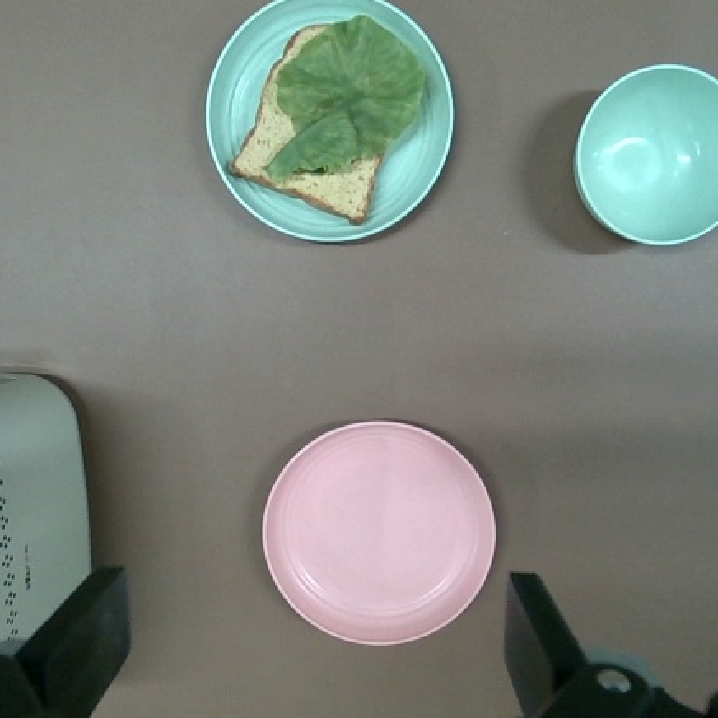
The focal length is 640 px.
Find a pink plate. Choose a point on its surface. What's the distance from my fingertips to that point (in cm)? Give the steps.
Where the fingertips would meet: at (319, 607), depth ≈ 16.4 cm
Pink plate: at (377, 522), depth ≈ 56.6 cm
Ahead = object depth - fingertip depth = 56.6 - 16.4 = 40.2 cm
Right of the fingertips ≈ 2.7 cm
Down from the fingertips ≈ 7.7 cm
Distance = sqrt(ahead^2 + right^2 + down^2) = sqrt(40.2^2 + 2.7^2 + 7.7^2) = 41.0 cm
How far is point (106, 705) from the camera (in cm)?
58.7
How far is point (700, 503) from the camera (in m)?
0.565
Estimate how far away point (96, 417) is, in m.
0.560
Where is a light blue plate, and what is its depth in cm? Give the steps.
Pixel: (414, 162)
Edge pixels: (206, 114), (453, 114)
Apparent size = 453 - 206 = 247 px
Physical size ≈ 19.9 cm
Distance from the camera = focal length * physical size / apparent size = 640 * 19.9 / 247 = 51.6 cm
